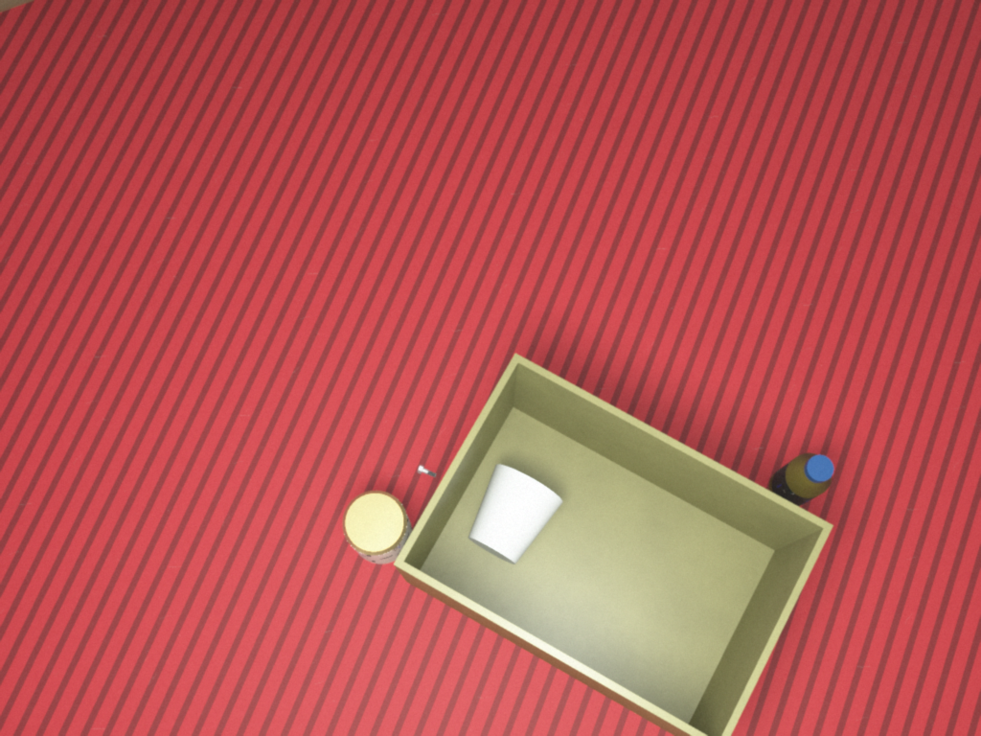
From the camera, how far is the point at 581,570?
1.46 meters

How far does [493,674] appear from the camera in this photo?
1.43 m

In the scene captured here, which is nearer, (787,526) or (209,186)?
(787,526)

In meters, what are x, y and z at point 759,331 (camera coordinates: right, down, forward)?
(0.344, -0.047, 1.541)

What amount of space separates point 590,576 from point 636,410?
0.22m

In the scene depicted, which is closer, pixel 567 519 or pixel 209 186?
pixel 567 519

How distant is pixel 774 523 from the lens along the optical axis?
53.11 inches

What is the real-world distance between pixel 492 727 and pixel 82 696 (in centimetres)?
48.5

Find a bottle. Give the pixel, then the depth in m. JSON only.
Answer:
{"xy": [803, 478], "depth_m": 1.373}

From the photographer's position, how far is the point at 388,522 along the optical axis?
136.6 cm

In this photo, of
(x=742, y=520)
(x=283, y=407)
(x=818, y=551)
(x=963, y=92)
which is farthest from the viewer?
(x=963, y=92)

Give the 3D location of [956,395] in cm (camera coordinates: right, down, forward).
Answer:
(58.9, 3.4, 152.2)

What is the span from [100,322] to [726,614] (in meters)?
0.86

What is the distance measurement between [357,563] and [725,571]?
0.45 metres

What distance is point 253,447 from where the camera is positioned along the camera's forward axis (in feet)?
4.92

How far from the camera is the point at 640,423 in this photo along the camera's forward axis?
1.28 metres

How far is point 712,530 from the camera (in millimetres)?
1473

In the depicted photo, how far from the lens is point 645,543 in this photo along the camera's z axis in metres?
1.47
